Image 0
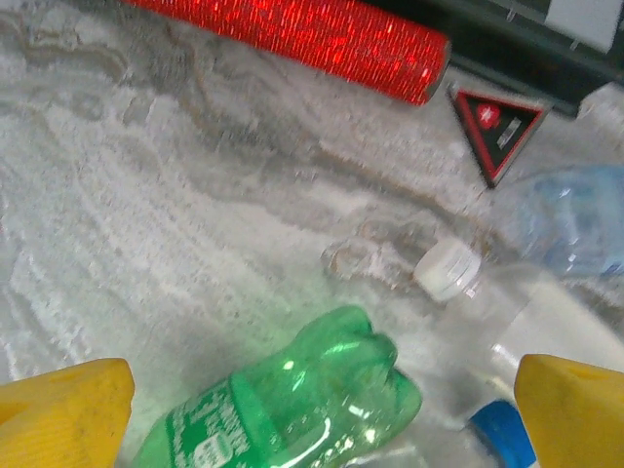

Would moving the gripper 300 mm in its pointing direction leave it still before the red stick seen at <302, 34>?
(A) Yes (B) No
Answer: (B) No
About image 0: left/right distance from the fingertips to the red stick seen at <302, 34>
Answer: left by 10 mm
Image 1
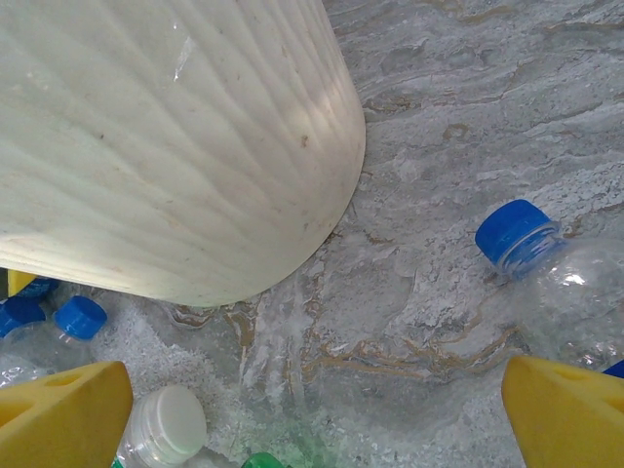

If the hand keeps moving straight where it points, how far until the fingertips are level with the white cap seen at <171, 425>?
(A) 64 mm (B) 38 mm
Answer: (A) 64 mm
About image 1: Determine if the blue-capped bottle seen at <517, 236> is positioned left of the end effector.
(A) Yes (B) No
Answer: (B) No
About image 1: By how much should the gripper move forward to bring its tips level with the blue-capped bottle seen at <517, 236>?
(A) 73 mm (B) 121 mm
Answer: (A) 73 mm
